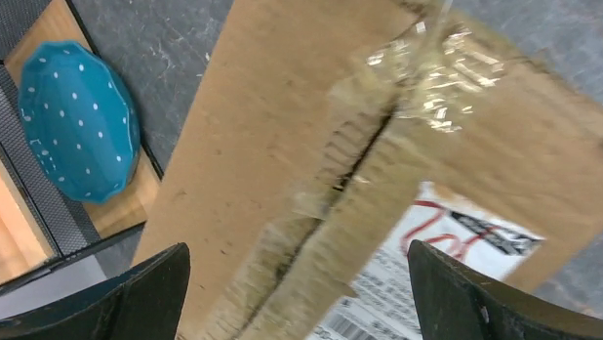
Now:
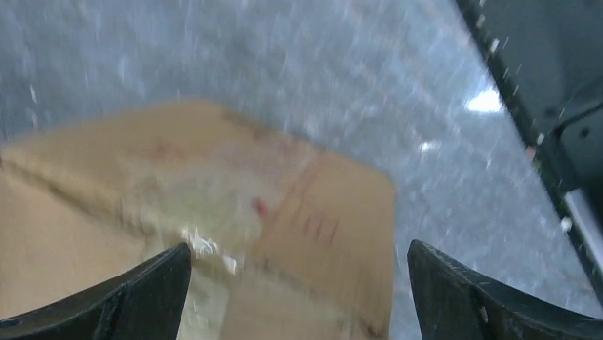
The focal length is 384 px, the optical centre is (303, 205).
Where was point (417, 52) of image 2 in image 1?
out of view
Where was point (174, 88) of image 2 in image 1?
hidden
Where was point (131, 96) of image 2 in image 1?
hidden
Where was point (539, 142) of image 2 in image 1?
out of view
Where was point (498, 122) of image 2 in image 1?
out of view
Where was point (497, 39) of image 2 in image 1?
out of view
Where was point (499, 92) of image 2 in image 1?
out of view
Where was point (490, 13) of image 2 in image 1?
out of view
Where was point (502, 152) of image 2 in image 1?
out of view
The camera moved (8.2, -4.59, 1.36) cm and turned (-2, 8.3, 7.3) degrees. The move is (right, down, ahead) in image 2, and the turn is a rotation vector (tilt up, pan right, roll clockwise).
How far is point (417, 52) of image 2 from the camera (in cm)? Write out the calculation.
Match in image 1: out of view, so can't triangulate
Estimated depth ~ 27.8 cm
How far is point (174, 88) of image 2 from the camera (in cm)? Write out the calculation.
Match in image 1: hidden, so can't triangulate
Estimated depth ~ 33.2 cm
